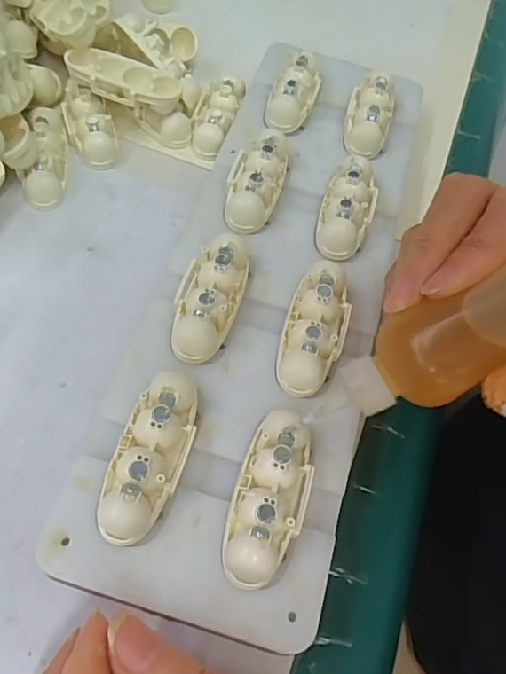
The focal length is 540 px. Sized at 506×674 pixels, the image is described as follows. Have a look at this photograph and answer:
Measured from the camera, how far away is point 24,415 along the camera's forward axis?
224mm

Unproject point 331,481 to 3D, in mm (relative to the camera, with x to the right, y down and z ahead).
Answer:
(30, 55, 206)

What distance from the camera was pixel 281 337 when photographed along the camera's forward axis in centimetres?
23.0

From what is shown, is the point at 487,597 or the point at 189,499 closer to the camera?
the point at 189,499

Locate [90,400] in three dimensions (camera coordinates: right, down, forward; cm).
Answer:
(-6.9, 2.7, 23.0)

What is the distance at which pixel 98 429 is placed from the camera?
205mm

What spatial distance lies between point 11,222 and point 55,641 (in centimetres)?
18.9

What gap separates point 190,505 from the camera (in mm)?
196

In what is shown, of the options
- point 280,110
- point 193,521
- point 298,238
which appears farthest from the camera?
point 280,110

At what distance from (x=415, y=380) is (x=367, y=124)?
169 millimetres

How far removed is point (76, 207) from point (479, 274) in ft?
0.656

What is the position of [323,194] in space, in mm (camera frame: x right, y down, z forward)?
(37, -74, 280)

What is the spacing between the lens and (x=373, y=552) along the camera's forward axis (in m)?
0.215

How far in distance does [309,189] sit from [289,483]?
0.518ft

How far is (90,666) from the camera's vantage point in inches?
5.41

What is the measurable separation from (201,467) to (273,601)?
2.09 inches

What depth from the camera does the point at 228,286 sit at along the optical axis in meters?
0.232

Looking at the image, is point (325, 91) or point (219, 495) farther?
point (325, 91)

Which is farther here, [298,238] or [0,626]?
[298,238]

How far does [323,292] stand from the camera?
23.1cm

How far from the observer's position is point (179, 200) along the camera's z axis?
0.942 ft

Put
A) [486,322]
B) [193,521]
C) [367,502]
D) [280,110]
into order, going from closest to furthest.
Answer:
[486,322]
[193,521]
[367,502]
[280,110]
